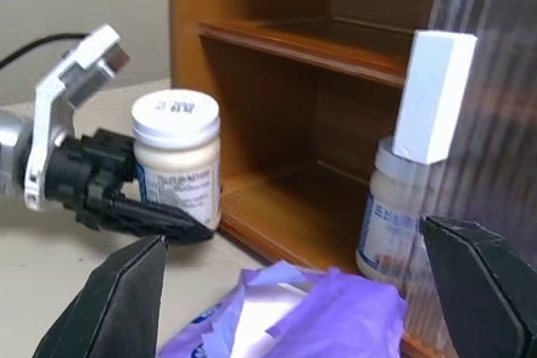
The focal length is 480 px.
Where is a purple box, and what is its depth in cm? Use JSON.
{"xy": [319, 336], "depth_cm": 20.1}
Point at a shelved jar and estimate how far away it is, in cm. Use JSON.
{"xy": [392, 222], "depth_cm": 28.2}
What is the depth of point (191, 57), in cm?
36.9
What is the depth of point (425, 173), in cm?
24.5
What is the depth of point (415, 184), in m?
0.257
